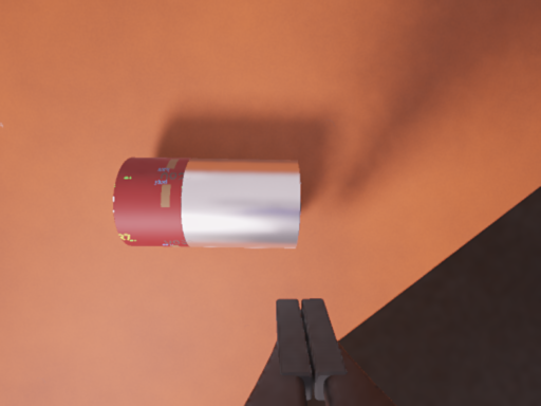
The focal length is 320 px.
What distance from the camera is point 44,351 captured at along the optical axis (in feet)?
0.49

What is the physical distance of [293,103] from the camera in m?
0.13

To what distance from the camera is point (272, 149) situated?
13.1 cm

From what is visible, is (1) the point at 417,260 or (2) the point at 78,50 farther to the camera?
(1) the point at 417,260

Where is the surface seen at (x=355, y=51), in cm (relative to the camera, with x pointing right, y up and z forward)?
(3.3, 5.9, 12.3)

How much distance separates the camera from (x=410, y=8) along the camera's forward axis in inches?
4.72

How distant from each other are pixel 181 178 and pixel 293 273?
68 millimetres

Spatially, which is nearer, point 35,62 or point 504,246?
point 35,62

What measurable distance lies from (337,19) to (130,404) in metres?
0.20

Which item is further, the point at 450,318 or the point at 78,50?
the point at 450,318

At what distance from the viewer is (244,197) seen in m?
0.10

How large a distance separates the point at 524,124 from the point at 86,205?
0.19 meters

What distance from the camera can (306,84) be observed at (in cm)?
12.5

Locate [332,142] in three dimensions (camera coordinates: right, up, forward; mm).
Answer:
(26, 25, 131)

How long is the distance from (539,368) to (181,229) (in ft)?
1.25

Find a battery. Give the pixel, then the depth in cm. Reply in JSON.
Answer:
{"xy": [208, 202], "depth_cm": 10.2}

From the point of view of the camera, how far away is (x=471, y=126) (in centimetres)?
13.0

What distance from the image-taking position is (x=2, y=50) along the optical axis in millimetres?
122
